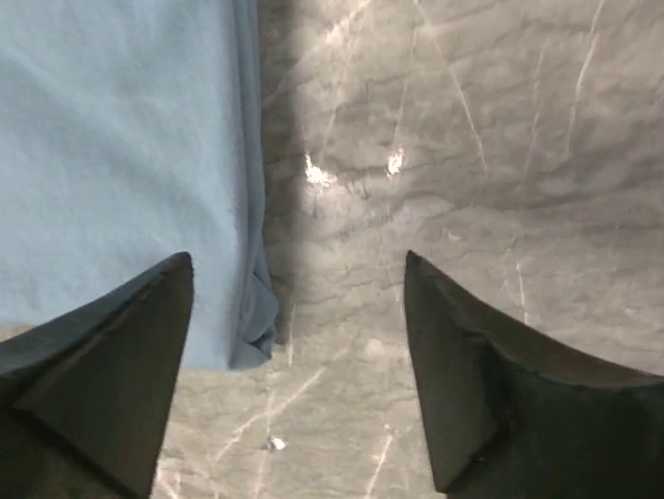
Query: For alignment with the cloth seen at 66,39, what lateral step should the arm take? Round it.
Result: left by 7 cm
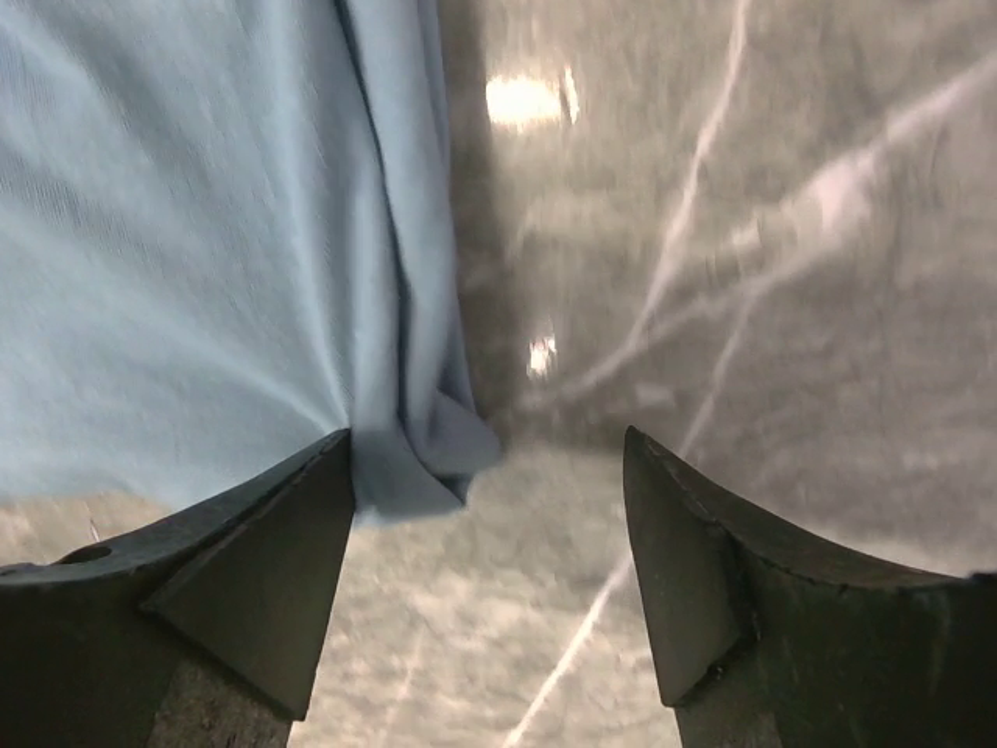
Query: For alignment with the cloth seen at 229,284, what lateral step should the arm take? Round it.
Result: left by 7 cm
